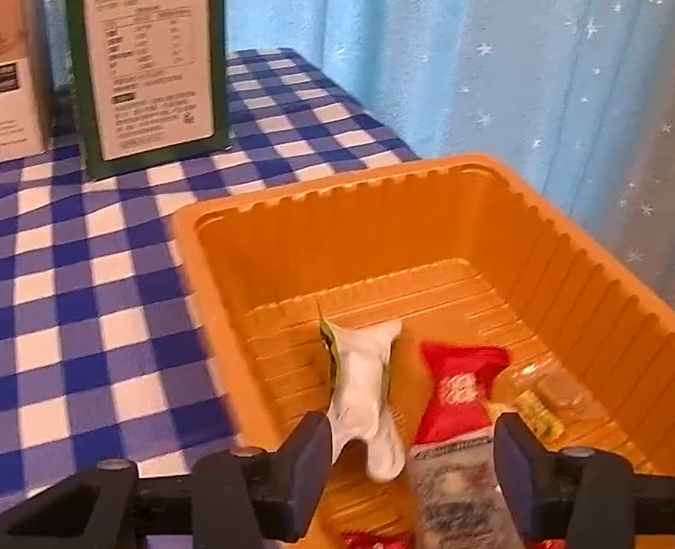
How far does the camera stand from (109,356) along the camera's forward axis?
0.33 metres

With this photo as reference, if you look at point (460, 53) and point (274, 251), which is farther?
point (460, 53)

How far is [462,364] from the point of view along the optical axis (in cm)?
28.5

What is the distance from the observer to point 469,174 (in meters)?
0.38

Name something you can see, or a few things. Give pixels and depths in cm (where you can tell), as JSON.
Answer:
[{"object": "orange plastic tray", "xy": [238, 284], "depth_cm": 34.5}, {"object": "white pouch", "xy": [363, 398], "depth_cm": 28.1}, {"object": "green carton", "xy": [144, 41], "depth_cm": 41.8}, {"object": "small clear packet", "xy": [542, 402]}]

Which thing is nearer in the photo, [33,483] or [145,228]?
[33,483]

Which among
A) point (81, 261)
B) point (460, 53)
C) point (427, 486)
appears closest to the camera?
point (427, 486)

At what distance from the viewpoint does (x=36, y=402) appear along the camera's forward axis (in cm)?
29.7

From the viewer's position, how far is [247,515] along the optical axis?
80mm

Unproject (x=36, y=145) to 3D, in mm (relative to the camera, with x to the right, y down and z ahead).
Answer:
(-278, -115, 497)

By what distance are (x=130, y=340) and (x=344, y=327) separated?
0.410 ft

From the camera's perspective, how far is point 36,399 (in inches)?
11.76

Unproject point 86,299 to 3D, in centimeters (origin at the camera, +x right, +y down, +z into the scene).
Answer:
(-15.9, 1.5, 36.0)

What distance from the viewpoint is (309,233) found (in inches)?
13.94

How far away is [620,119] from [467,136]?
30.0cm

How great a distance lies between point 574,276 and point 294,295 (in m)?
0.17

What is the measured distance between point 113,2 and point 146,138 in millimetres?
116

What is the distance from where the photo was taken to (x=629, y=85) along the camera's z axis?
2.953 feet
